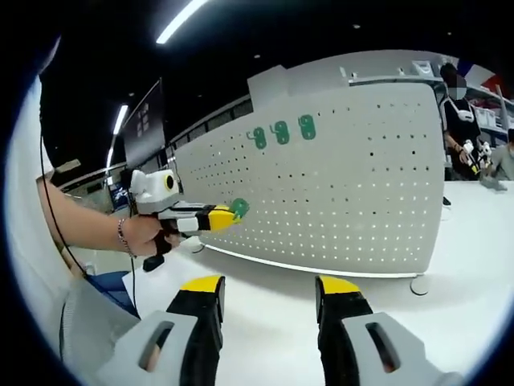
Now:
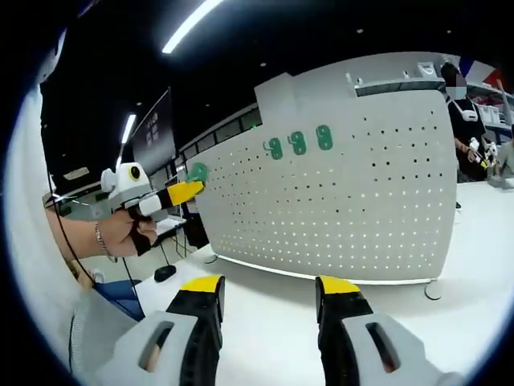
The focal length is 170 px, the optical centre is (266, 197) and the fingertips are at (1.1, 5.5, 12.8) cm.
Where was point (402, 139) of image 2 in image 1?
[389, 131]
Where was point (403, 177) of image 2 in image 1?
[388, 169]
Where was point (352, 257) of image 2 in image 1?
[336, 248]
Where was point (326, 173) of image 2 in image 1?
[310, 162]
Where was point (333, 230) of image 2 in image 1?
[319, 220]
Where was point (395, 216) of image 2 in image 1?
[380, 208]
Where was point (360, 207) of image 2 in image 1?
[346, 197]
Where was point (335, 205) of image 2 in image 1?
[320, 195]
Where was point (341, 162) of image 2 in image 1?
[326, 152]
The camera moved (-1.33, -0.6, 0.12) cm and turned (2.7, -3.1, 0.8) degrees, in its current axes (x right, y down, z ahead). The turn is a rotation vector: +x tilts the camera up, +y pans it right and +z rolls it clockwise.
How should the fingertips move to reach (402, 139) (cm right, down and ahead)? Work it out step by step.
Match in image 1: (389, 131)
Lens distortion: too large to triangulate
Depth: about 19.5 cm
Right of the camera: about 21.7 cm
Down from the camera: about -9.3 cm
From the fingertips = (right, down, depth) - fingertips = (21.7, -9.3, 19.5) - (1.1, 5.5, 12.8) = (20.6, -14.8, 6.7) cm
Between the fingers? no
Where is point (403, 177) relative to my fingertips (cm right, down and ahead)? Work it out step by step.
Match in image 1: (388, 169)
Lens distortion: too large to triangulate
Depth: about 21.2 cm
Right of the camera: about 22.5 cm
Down from the camera: about -3.4 cm
From the fingertips = (right, down, depth) - fingertips = (22.5, -3.4, 21.2) - (1.1, 5.5, 12.8) = (21.4, -8.9, 8.4) cm
Between the fingers? no
